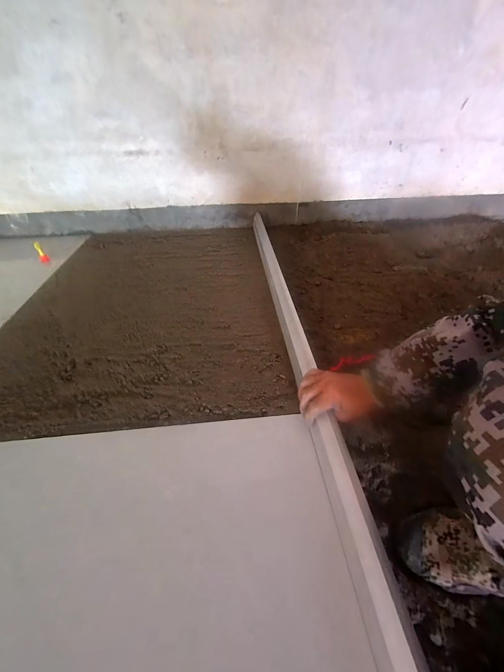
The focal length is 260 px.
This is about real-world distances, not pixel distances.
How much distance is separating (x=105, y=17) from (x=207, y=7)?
0.393 metres

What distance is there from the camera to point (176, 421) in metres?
0.518

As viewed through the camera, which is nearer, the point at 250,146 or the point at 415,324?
the point at 415,324

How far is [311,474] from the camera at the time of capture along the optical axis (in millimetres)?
455

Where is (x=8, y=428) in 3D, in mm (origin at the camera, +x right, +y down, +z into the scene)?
(-486, 185, 512)

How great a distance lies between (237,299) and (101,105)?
0.982 m

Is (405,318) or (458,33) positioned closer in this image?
(405,318)

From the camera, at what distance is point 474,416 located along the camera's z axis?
17.3 centimetres

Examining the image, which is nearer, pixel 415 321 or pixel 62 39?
pixel 415 321

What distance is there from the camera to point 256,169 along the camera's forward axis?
1.211 metres

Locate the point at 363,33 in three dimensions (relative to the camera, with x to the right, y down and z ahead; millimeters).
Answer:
(436, -1181, 998)

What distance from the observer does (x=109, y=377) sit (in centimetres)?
60.8

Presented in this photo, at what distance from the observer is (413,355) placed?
15.89 inches

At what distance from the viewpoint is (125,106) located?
103.5 centimetres

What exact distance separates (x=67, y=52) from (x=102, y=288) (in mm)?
881

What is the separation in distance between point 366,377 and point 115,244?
50.42 inches

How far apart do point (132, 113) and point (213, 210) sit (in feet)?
1.548

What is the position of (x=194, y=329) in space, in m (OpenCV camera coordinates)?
(-0.166, -0.018, 0.738)

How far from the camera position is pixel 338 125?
45.18 inches

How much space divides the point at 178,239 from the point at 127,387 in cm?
88.5

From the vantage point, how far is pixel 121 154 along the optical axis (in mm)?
1143

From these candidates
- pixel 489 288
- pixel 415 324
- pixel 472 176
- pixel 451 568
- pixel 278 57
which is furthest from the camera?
pixel 472 176

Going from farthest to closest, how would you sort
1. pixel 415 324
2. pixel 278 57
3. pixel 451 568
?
pixel 278 57 > pixel 415 324 > pixel 451 568
